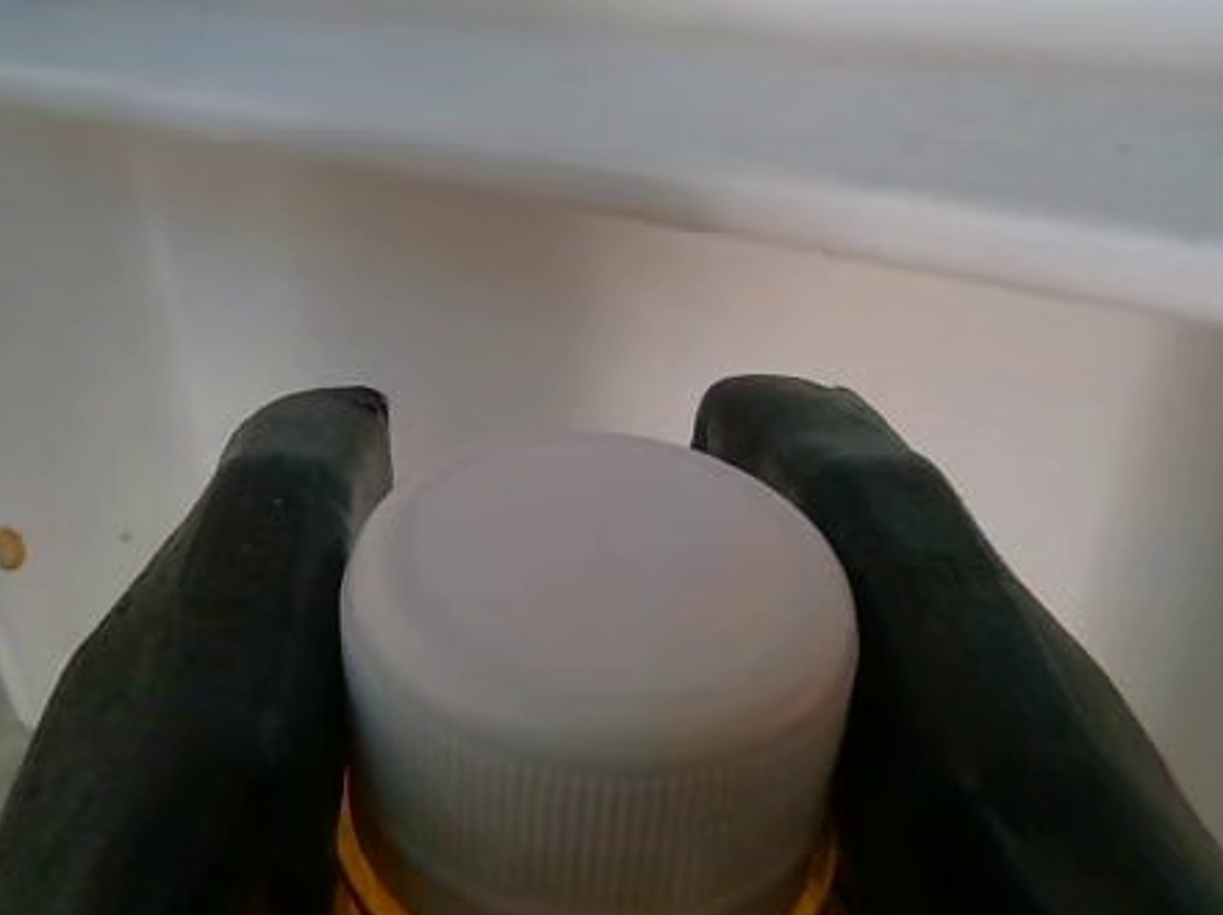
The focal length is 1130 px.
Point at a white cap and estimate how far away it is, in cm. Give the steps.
Pixel: (597, 630)
Edges: (344, 658), (832, 761)
Span in the image = √((832 - 344)² + (761 - 658)²) = 499 px
Physical span ≈ 2.6 cm
Depth = focal length · physical span / span in the image = 1130 · 2.6 / 499 = 5.9 cm
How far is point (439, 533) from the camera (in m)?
0.066
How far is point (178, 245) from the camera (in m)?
0.320
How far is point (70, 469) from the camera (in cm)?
33.5
